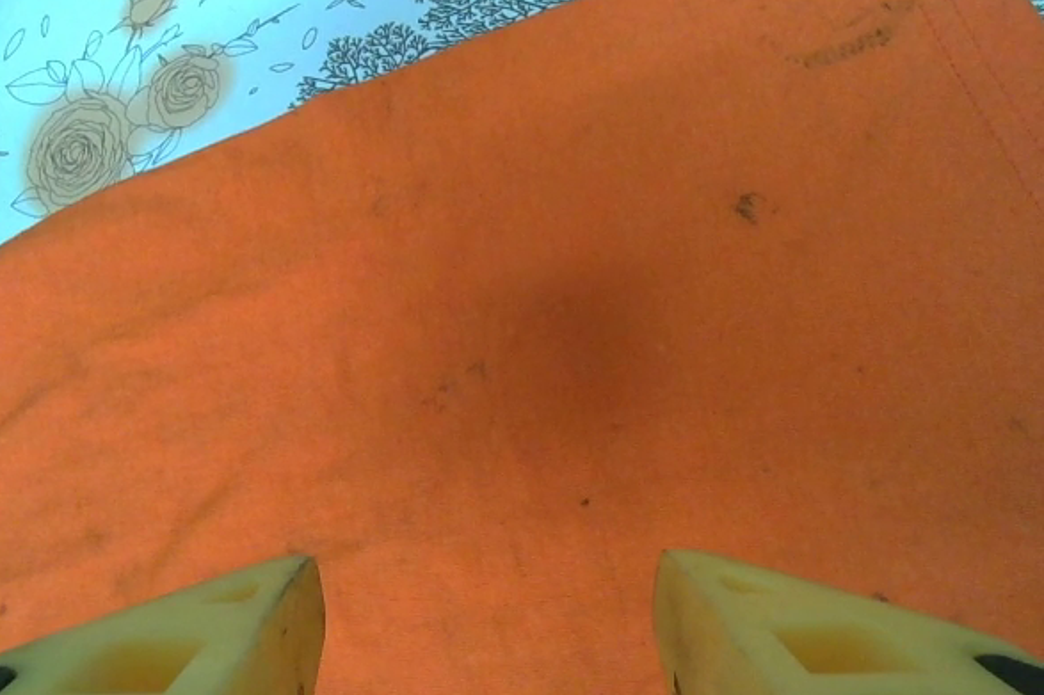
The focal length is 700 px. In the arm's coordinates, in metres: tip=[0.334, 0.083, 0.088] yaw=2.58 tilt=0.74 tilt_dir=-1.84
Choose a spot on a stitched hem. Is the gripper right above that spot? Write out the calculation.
Stitched hem: pixel (973, 55)
Going straight down, the gripper lands at: (566, 553)
Gap right in the picture: about 0.104 m
Gap up in the picture: about 0.111 m
Picture right, in the arm's axes = (cos(yaw), sin(yaw)) = (cos(2.58), sin(2.58)) = (-0.846, 0.533)
Picture up, in the arm's axes = (-sin(yaw), cos(yaw)) = (-0.533, -0.846)
Move = gap right * picture right + gap up * picture up = 0.104 * (-0.846, 0.533) + 0.111 * (-0.533, -0.846) = (-0.147, -0.038) m
New position = tip + move = (0.334, 0.083) + (-0.147, -0.038) = (0.187, 0.045) m
Distance to move = sqrt((-0.147)^2 + (-0.038)^2) = 0.152 m
Lined up (within 0.02 m)? 0.152 >= 0.02, so no
